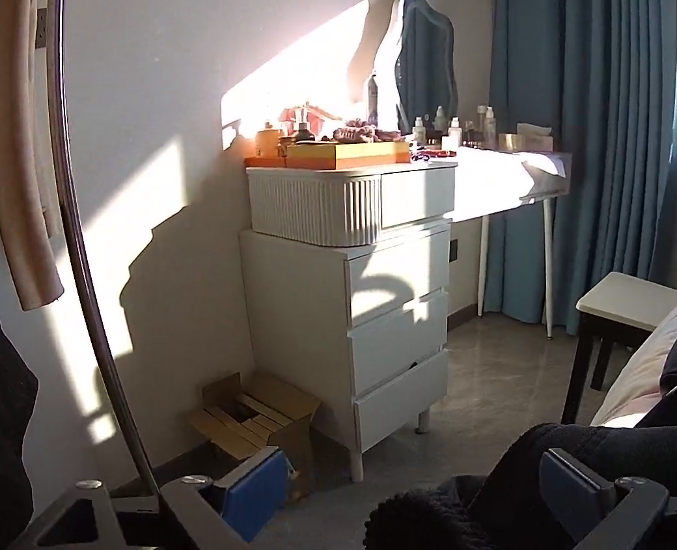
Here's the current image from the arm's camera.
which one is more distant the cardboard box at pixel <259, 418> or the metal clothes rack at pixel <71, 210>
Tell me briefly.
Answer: The cardboard box.
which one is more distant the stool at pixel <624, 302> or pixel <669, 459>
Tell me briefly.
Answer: The stool at pixel <624, 302>.
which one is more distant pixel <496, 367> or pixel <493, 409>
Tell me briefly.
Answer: Pixel <496, 367>.
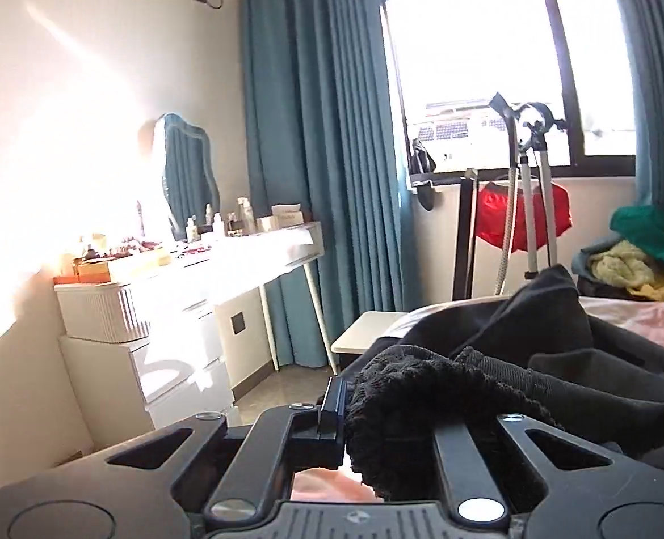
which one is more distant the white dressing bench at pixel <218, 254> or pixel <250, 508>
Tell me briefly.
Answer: The white dressing bench at pixel <218, 254>.
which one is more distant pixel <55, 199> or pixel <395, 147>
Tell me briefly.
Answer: Pixel <395, 147>.
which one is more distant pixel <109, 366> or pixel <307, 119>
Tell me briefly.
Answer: Pixel <307, 119>.
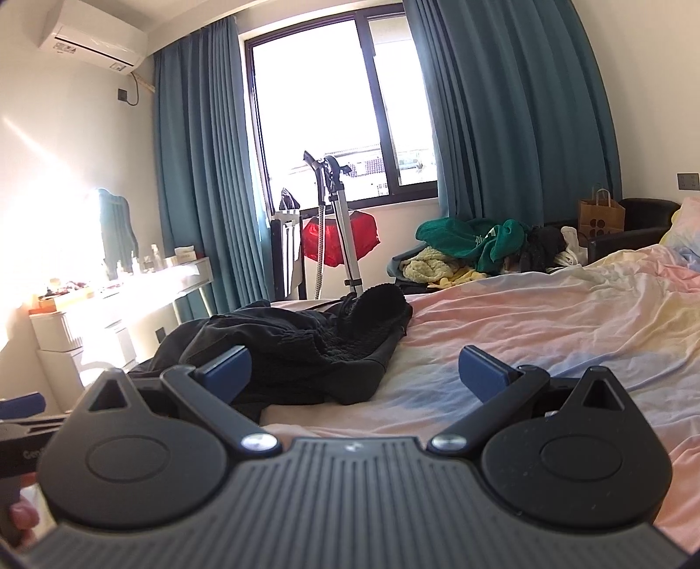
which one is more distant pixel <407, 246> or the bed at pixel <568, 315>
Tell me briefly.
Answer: Pixel <407, 246>.
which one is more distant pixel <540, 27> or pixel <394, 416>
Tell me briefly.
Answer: Pixel <540, 27>.
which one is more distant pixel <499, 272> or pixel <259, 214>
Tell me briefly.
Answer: Pixel <259, 214>.
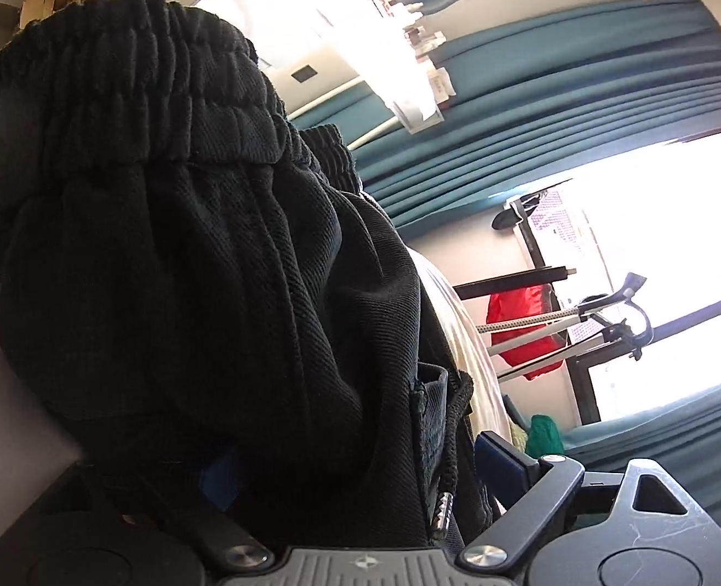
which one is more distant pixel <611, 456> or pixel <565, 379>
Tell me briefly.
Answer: Pixel <565, 379>.
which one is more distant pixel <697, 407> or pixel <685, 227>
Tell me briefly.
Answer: Pixel <685, 227>.
